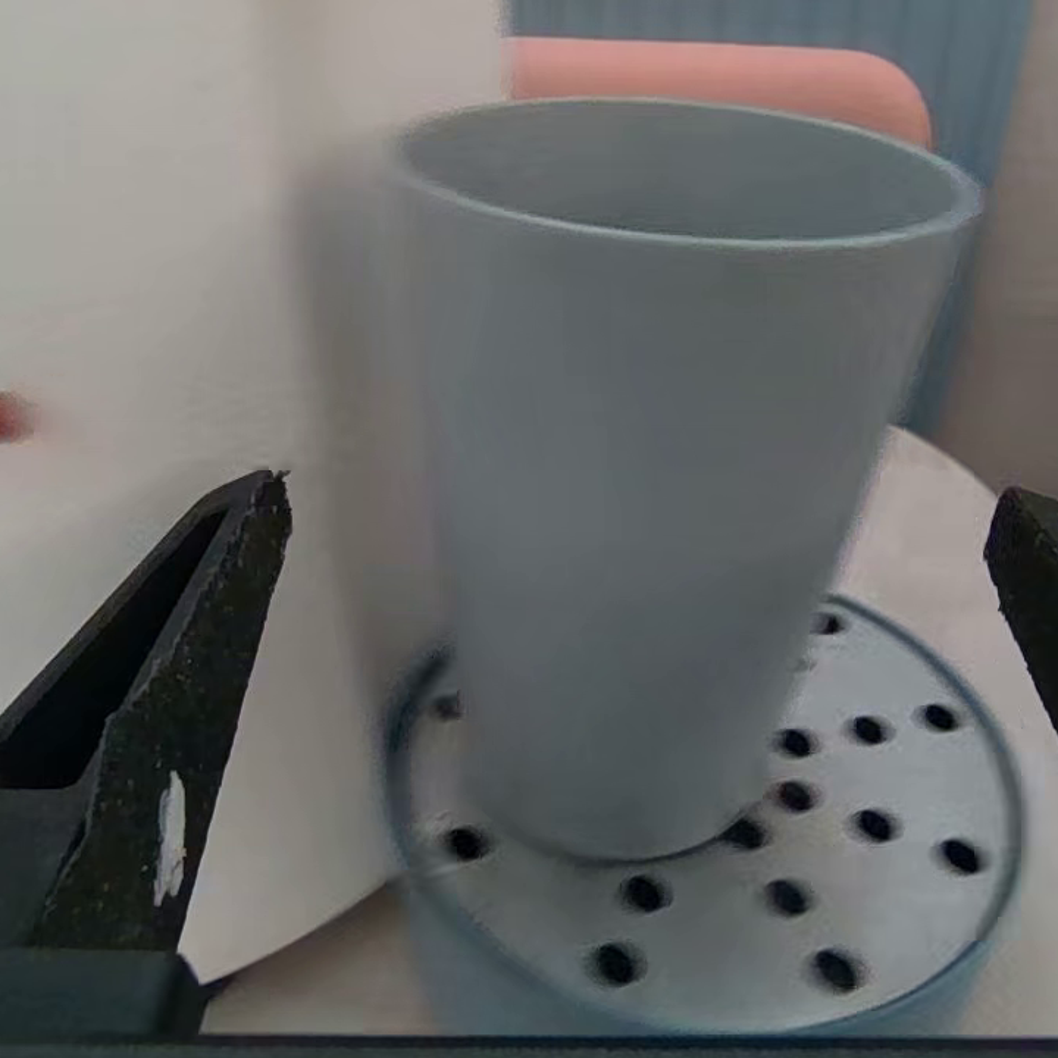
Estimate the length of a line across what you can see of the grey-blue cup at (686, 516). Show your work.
Real size ≈ 13.2 cm
Edges: (686, 103), (686, 847)
Apparent size = 847 - 103 = 744 px
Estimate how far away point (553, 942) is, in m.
0.166
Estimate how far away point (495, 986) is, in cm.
17.5
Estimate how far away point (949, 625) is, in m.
0.311
